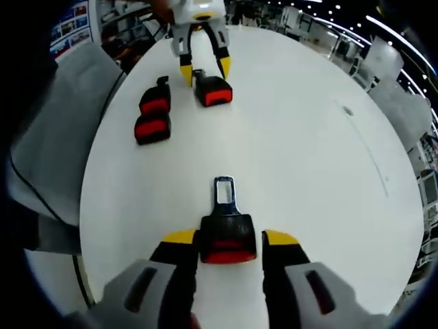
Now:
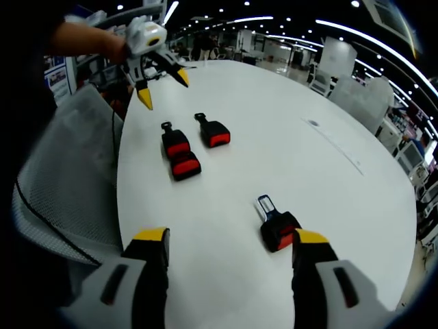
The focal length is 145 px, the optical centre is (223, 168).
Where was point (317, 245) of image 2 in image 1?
on the gripper
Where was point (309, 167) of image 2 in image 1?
[328, 165]
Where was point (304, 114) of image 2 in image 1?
[338, 98]
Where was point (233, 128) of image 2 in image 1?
[238, 89]
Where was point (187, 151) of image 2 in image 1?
[163, 109]
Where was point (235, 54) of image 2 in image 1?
[278, 28]
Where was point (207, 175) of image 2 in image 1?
[177, 143]
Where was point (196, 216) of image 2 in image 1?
[145, 193]
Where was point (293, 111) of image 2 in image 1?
[326, 90]
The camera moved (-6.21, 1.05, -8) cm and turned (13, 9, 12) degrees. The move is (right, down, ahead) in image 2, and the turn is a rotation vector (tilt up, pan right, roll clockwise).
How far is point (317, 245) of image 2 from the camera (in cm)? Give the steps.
Match in image 1: it moves with the camera, so can't triangulate
Depth ≈ 7.1 cm
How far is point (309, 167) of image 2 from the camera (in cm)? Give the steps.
Match in image 1: (328, 165)
Lens distortion: too large to triangulate
Depth ≈ 28.2 cm
